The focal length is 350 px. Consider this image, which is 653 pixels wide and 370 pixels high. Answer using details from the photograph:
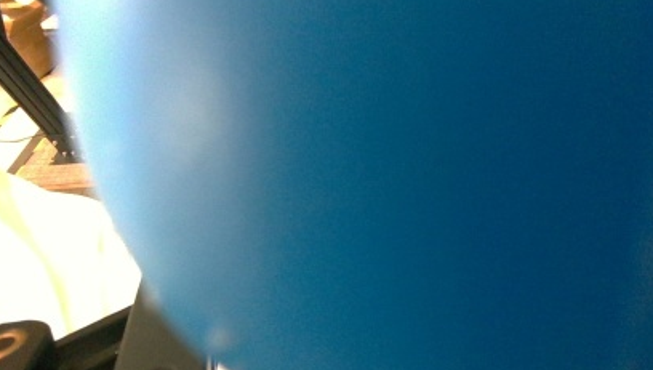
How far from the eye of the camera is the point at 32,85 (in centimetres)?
111.9

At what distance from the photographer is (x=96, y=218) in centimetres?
36.0

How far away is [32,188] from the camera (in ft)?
1.241

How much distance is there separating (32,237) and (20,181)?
101 millimetres

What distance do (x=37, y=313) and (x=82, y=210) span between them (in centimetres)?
12.2

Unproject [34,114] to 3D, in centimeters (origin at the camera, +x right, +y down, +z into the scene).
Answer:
(-99.2, -23.9, 115.8)

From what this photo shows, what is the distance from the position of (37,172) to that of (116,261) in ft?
3.937

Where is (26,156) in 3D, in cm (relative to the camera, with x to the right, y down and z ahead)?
(-112.7, -10.8, 127.9)

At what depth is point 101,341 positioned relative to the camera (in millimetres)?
70

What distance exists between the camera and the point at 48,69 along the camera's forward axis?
5.730 feet

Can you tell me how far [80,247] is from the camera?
0.328 meters

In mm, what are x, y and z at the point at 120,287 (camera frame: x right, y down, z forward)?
(-204, 102, 340)

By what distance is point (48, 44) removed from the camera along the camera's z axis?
1.719 metres

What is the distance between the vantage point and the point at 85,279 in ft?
1.032

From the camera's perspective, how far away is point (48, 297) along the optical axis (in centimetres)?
28.2
